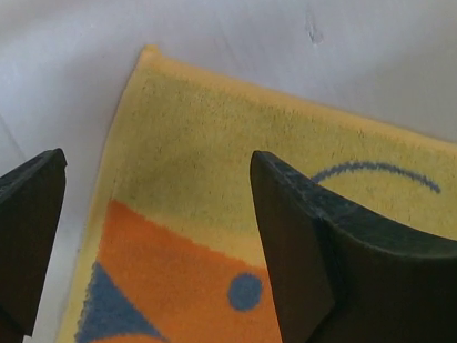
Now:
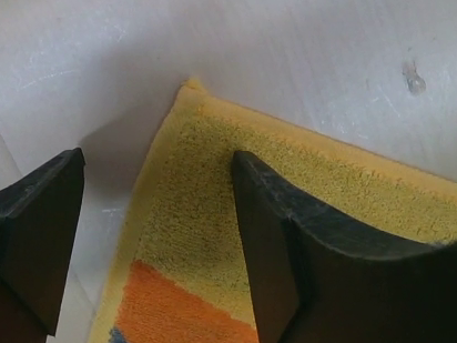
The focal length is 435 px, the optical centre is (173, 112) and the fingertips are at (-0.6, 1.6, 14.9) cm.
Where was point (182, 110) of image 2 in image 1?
[143, 69]
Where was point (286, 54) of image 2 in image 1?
[220, 20]
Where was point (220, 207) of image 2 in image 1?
[179, 148]
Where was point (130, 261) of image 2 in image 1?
[107, 201]
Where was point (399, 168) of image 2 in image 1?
[313, 105]
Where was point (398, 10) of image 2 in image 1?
out of view
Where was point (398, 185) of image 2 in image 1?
[313, 119]
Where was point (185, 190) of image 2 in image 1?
[150, 136]
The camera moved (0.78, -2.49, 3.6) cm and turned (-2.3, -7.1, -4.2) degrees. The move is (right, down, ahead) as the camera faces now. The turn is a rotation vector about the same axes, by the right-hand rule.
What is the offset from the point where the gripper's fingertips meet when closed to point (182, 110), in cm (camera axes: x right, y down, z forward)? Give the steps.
Match in image 1: (143, 69)
Lens distortion: small
Without the rotation = (143, 69) rotated by (2.3, 7.1, 4.2) degrees = (201, 51)
Disparity in y = 51 - 110 = -59 px
Pixels from centre = 51 - 112 = -61 px
Depth = (focal length * move down - pixels from centre * move ahead) / disparity = (435 * (-2.49) - (-61) * 3.6) / (-59) = (-1083.15 - (-219.6)) / (-59) = -863.55 / (-59) = 14.6 cm
Right of the camera = (x - centre x) * depth / focal length = (182 - 173) * 14.6 / 435 = 0.3 cm
Down from the camera = (y - centre y) * depth / focal length = (110 - 112) * 14.6 / 435 = -0.1 cm
Offset = (right, down, depth) - fingertips = (0.3, -0.1, 14.6) - (-0.6, 1.6, 14.9) = (0.9, -1.7, -0.3) cm
Would closing now pinch that exact spot? maybe
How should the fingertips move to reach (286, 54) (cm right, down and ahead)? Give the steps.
Match in image 1: (220, 20)
Lens distortion: small
Without the rotation = (220, 20) rotated by (2.3, 7.1, 4.2) degrees = (284, 5)
Disparity in y = 5 - 54 = -49 px
Pixels from centre = 5 - 112 = -107 px
Depth = (focal length * move down - pixels from centre * move ahead) / disparity = (435 * (-2.49) - (-107) * 3.6) / (-49) = (-1083.15 - (-385.2)) / (-49) = -697.95 / (-49) = 14.2 cm
Right of the camera = (x - centre x) * depth / focal length = (286 - 173) * 14.2 / 435 = 3.7 cm
Down from the camera = (y - centre y) * depth / focal length = (54 - 112) * 14.2 / 435 = -1.9 cm
Offset = (right, down, depth) - fingertips = (3.7, -1.9, 14.2) - (-0.6, 1.6, 14.9) = (4.3, -3.5, -0.7) cm
Would closing now pinch that exact spot? no
